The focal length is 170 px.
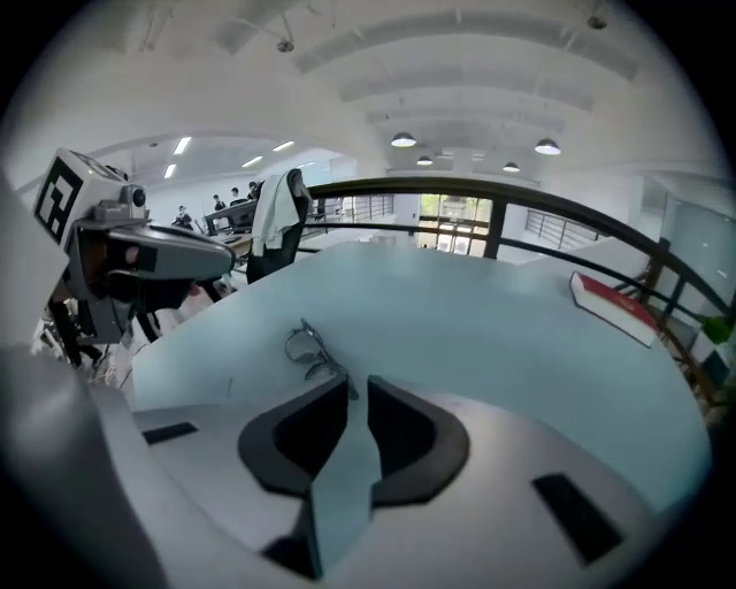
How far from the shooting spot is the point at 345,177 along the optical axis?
450.1 cm

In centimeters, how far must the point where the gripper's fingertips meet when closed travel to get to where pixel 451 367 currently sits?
15.6

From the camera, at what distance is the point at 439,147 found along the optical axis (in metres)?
4.171

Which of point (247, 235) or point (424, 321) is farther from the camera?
point (247, 235)

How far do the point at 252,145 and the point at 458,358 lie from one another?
5803 millimetres

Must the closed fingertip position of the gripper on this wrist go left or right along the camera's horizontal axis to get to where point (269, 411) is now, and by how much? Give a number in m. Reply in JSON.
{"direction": "left", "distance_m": 0.033}

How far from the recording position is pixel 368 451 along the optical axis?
123mm

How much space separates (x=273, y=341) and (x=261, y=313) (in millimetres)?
91

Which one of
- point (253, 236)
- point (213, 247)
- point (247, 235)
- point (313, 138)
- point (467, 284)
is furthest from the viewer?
point (313, 138)

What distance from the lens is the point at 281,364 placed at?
0.211 metres

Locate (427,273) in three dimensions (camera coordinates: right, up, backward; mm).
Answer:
(171, 48, -433)

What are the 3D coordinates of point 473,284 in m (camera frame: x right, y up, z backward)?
(0.269, 0.016, -0.374)

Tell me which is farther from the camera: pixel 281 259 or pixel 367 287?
pixel 281 259

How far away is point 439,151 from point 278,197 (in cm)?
605.2

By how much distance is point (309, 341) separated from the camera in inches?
9.76

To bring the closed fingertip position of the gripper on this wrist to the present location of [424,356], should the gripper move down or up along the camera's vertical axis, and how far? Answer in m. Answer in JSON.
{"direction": "down", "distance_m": 0.033}

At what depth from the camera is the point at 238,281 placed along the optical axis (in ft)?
5.775

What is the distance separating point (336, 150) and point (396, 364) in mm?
4895

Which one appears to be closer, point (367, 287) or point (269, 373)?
point (269, 373)

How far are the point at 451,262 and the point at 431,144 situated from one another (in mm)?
6057

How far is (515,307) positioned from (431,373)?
0.842ft

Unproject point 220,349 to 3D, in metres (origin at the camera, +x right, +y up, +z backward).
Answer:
(-0.228, -0.093, -0.226)

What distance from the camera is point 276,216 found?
69.1cm

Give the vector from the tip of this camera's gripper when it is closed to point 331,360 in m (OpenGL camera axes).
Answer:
(-0.032, -0.038, -0.109)

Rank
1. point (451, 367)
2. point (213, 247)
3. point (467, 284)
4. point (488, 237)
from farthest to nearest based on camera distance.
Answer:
point (488, 237)
point (467, 284)
point (451, 367)
point (213, 247)

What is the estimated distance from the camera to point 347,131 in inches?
134.17

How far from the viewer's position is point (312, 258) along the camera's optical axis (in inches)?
22.09
